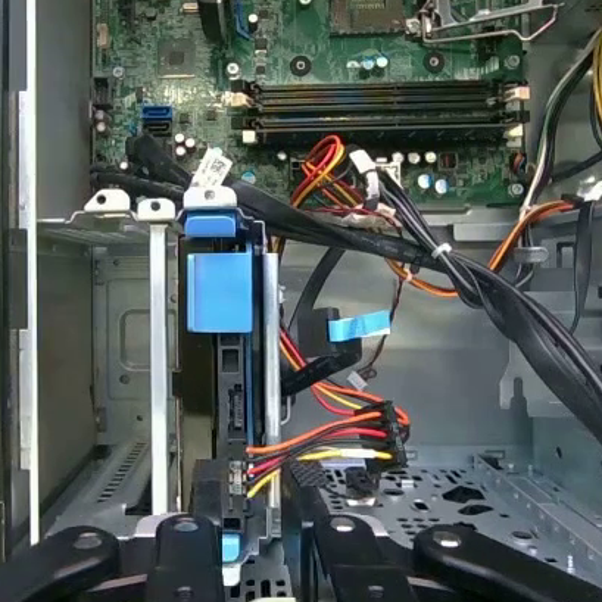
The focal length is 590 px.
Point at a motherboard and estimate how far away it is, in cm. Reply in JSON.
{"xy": [256, 36], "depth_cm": 33.5}
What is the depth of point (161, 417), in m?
0.195
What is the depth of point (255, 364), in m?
0.201
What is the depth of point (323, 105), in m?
0.324
